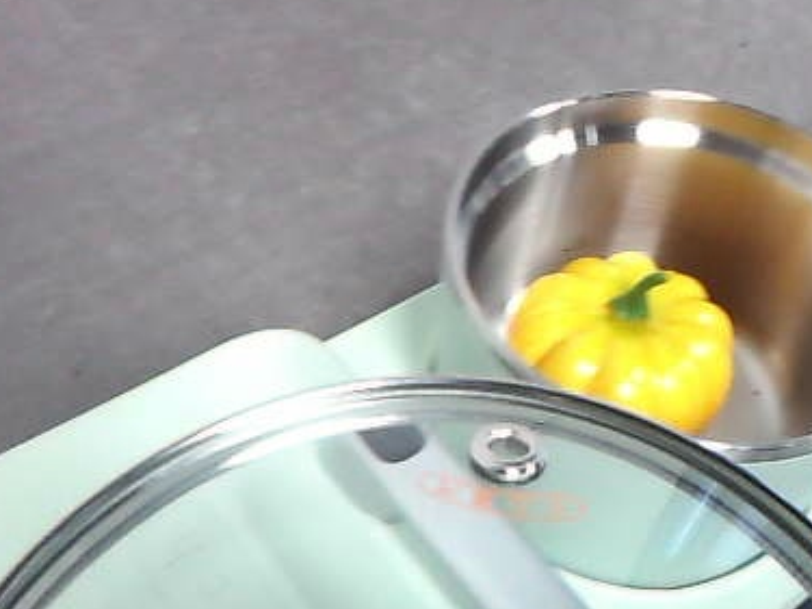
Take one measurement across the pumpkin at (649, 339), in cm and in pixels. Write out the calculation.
Actual size ≈ 7.8 cm
Edges: (527, 290), (732, 372)
Size in pixels = √((732 − 527)² + (372 − 290)²) = 221 px
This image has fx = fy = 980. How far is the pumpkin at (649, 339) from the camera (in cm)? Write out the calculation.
Depth = focal length × actual size / size in pixels = 980 × 7.8 / 221 = 34.6 cm
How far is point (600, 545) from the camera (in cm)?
32.2
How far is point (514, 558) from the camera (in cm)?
26.6
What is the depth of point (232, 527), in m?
0.306
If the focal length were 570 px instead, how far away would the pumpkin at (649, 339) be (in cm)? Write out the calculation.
Depth = focal length × actual size / size in pixels = 570 × 7.8 / 221 = 20.1 cm
